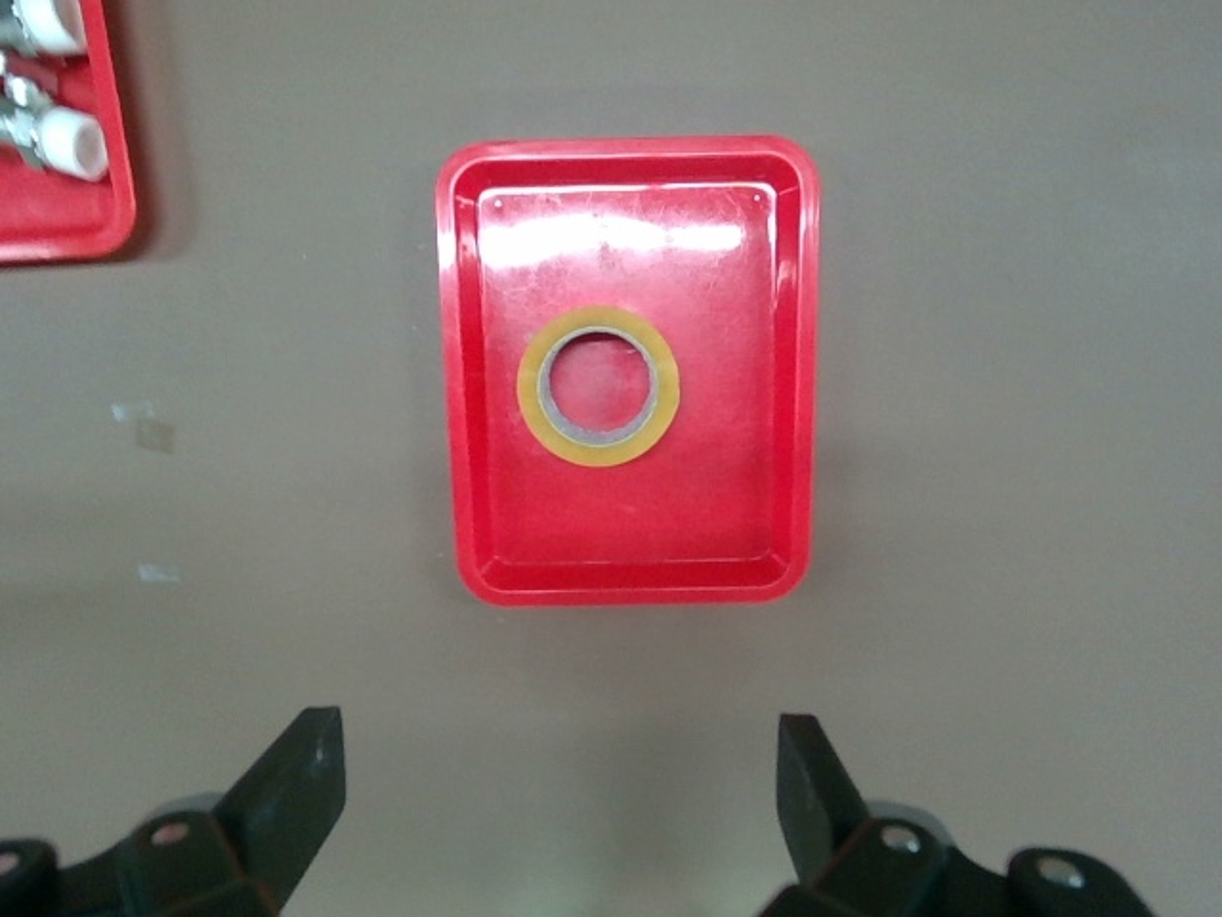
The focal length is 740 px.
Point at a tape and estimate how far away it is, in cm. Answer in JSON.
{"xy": [583, 447], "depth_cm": 51.9}
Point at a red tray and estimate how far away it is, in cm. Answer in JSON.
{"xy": [690, 234], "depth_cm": 53.5}
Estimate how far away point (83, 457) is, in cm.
57.4
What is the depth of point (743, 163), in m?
0.51
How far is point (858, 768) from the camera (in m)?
0.62
